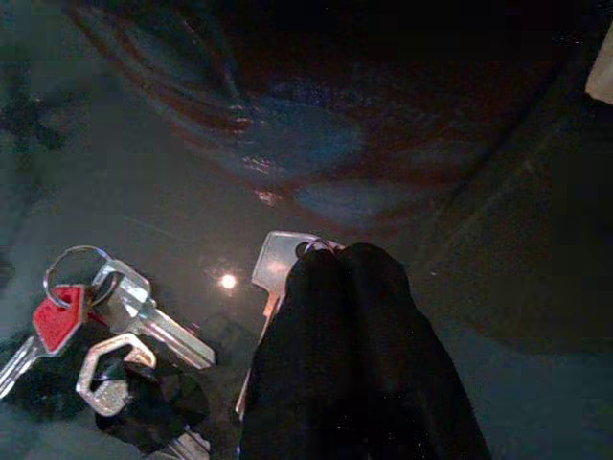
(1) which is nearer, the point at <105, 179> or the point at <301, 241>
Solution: The point at <301, 241>
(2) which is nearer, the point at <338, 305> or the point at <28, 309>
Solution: The point at <338, 305>
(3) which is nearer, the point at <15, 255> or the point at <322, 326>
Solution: The point at <322, 326>
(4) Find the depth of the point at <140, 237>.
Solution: ~5.3 inches
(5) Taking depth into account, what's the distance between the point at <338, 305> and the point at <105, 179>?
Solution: ~4.4 inches
